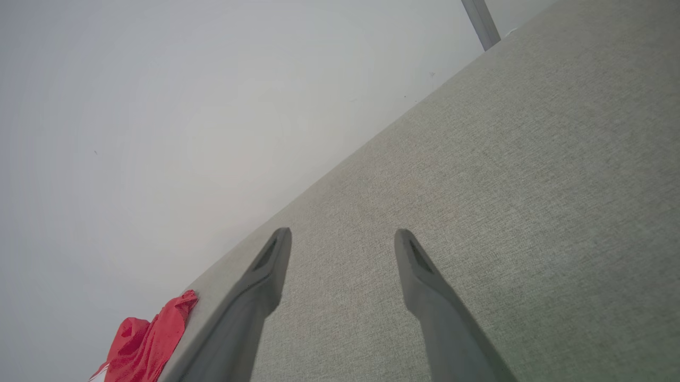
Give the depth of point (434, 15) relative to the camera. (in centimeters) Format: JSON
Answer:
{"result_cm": 45.5}
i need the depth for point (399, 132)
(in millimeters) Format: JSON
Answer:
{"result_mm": 337}
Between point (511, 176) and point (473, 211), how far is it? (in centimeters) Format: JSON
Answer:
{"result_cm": 3.5}
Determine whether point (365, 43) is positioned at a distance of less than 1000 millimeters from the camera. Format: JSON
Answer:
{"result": true}
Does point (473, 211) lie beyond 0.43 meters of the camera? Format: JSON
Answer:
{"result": false}
